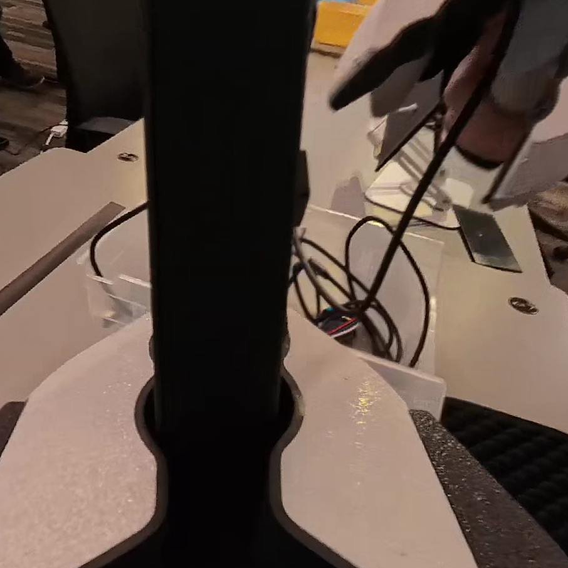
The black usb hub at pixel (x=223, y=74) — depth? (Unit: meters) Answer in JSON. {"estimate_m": 0.067}
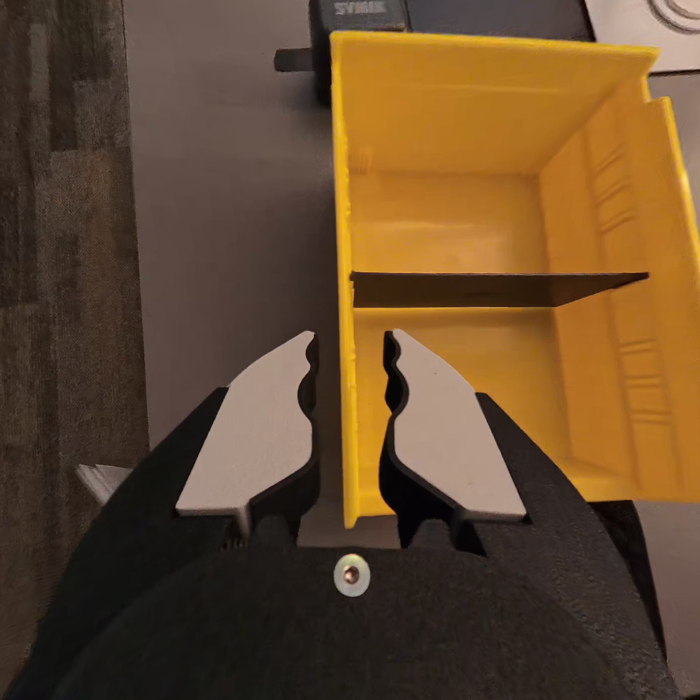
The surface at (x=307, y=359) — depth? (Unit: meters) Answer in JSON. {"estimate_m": 0.107}
